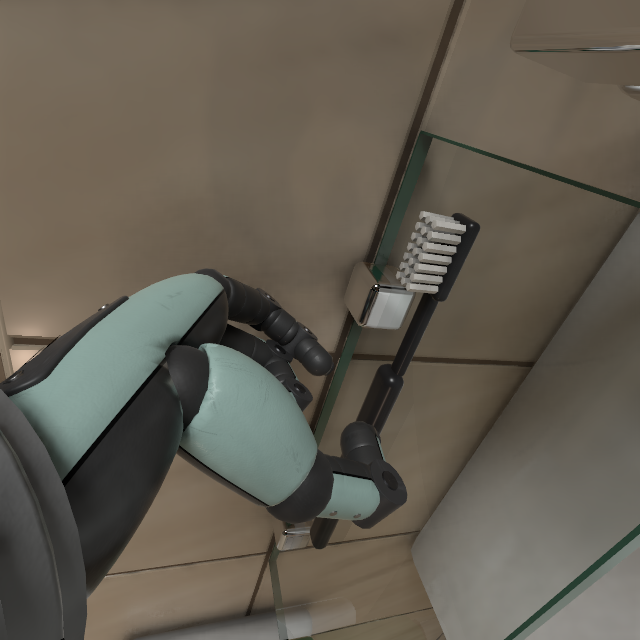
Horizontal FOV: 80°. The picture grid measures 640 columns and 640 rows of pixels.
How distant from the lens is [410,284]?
0.398 ft

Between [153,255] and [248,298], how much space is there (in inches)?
2.01

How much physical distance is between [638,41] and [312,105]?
100 mm

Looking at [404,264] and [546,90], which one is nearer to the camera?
[404,264]

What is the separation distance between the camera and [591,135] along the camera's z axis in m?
0.18

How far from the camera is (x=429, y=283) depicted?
124mm

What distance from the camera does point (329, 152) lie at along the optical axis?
0.493ft

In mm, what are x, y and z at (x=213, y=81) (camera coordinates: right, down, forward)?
(-36, -80, 128)

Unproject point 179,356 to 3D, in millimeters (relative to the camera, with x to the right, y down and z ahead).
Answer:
(-28, 7, 77)

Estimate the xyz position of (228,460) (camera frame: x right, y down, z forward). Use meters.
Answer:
(-0.019, 0.029, 0.077)

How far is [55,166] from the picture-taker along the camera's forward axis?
13.0 centimetres

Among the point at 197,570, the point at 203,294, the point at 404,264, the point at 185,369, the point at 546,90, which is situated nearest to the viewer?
the point at 185,369

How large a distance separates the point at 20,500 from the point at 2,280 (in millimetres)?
145

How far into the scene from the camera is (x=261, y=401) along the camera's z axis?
0.261 feet

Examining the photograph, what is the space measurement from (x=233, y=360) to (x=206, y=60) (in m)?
0.10

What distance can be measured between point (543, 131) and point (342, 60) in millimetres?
98

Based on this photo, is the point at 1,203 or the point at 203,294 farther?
the point at 1,203

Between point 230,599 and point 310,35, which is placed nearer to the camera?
point 310,35

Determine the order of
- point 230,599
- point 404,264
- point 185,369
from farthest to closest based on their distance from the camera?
1. point 230,599
2. point 404,264
3. point 185,369

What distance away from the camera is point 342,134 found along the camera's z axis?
0.485 ft

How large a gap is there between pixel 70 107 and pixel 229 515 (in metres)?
0.26

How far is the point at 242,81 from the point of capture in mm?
130

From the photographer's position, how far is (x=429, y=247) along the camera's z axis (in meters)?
0.12
